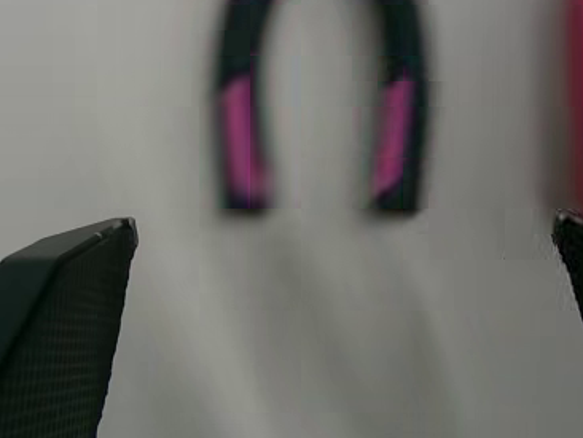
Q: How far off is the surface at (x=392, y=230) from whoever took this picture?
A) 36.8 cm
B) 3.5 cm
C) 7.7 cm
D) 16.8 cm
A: D
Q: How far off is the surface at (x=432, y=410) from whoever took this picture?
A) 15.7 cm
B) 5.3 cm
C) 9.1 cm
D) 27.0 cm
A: A
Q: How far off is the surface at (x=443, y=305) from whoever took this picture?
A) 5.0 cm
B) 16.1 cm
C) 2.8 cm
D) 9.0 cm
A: B
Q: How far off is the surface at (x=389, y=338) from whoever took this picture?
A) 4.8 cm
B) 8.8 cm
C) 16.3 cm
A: C
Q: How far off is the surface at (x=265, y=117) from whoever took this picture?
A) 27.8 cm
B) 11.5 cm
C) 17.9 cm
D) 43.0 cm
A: C
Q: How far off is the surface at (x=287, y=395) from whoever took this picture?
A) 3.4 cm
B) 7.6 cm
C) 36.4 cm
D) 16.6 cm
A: D
